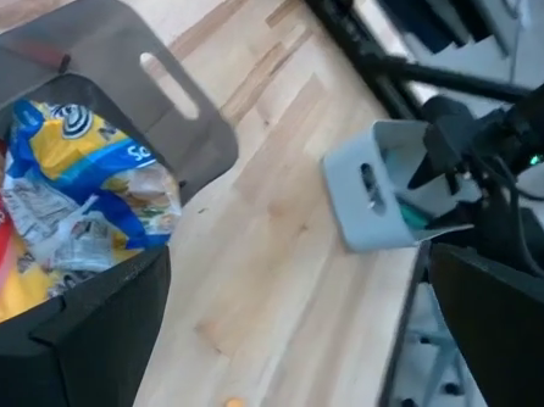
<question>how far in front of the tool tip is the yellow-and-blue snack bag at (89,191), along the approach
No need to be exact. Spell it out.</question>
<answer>Eight centimetres</answer>
